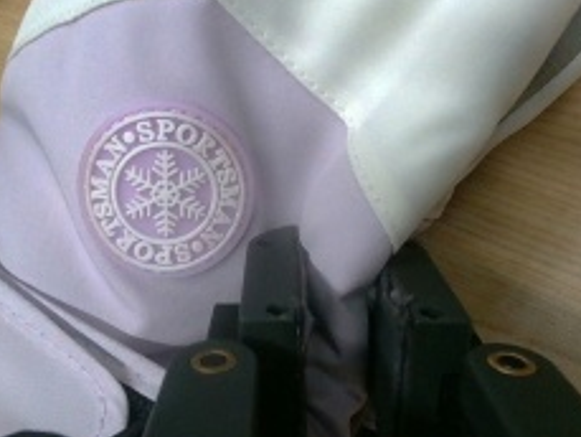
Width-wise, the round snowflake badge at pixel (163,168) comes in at 27 mm.
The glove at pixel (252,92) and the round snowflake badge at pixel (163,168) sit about 20 mm from each other.
